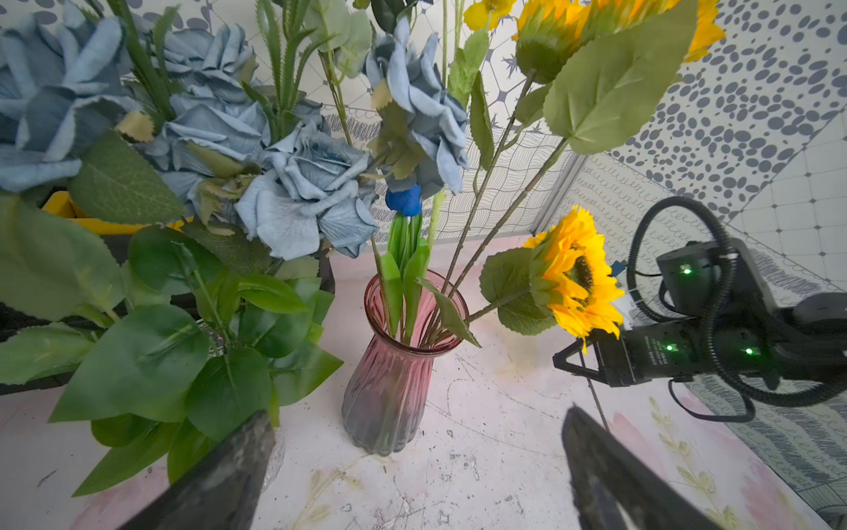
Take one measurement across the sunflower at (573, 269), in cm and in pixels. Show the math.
Physical span ≈ 6.5 cm
Endpoints: (558, 224), (594, 328)
Span in pixels = √((594 − 558)² + (328 − 224)²) = 110 px
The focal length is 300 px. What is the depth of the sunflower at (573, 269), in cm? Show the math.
Depth = focal length × physical span ÷ span in pixels = 300 × 6.5 ÷ 110 = 17.7 cm
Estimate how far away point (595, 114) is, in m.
0.205
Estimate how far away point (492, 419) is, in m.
0.442
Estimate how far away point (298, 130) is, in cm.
19.0
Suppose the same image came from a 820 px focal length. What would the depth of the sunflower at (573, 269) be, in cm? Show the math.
Depth = focal length × physical span ÷ span in pixels = 820 × 6.5 ÷ 110 = 48.5 cm
